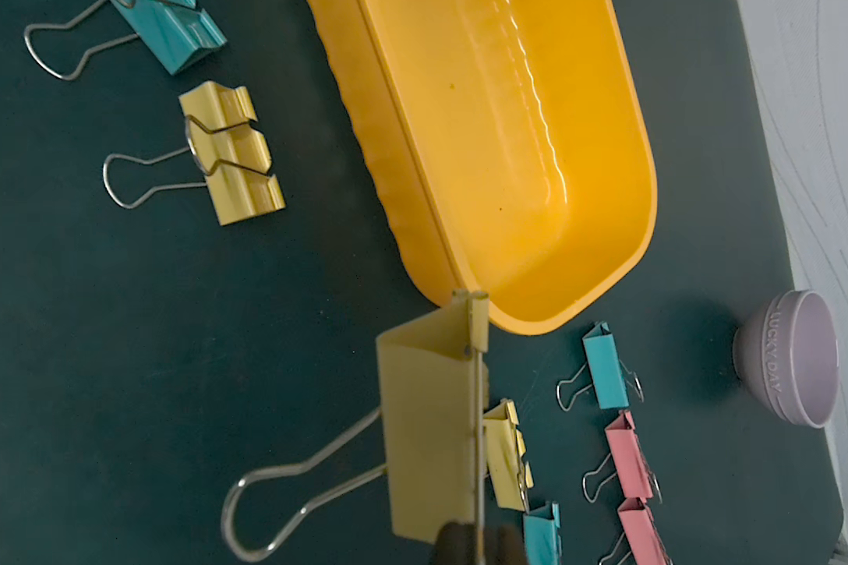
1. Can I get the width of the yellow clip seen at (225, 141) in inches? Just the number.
1.1
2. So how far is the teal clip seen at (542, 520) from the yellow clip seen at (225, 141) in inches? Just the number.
10.3
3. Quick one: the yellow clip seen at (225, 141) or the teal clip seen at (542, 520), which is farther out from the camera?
teal clip
